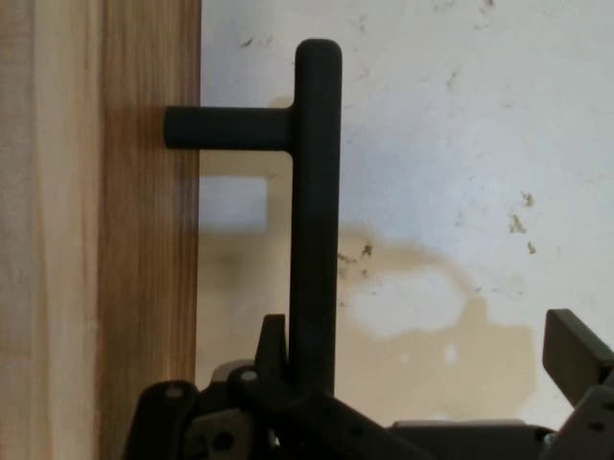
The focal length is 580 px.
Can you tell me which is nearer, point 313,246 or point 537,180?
point 313,246

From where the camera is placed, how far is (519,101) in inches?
9.72

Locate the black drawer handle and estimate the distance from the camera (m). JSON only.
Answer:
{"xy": [316, 212], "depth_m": 0.180}

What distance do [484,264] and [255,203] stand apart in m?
0.102

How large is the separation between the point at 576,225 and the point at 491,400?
3.24 inches

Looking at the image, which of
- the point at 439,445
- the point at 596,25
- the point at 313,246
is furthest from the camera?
the point at 596,25

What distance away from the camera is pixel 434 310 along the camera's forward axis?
250 mm

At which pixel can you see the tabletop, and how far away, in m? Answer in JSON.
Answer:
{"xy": [480, 144], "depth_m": 0.248}

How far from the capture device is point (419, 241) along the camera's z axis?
0.820ft

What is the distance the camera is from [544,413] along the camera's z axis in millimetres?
248

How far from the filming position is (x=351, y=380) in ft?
0.827

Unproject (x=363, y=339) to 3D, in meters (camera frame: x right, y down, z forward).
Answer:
(0.024, 0.048, 0.252)

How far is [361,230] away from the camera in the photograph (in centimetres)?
25.1

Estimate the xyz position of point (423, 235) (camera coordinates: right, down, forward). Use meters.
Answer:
(0.050, 0.003, 0.250)

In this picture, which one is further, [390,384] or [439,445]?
[390,384]

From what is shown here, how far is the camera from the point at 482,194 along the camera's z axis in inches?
9.77

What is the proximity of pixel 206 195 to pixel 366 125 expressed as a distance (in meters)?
0.076

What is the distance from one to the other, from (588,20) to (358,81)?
0.324 ft

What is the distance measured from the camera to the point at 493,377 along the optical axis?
0.249 meters
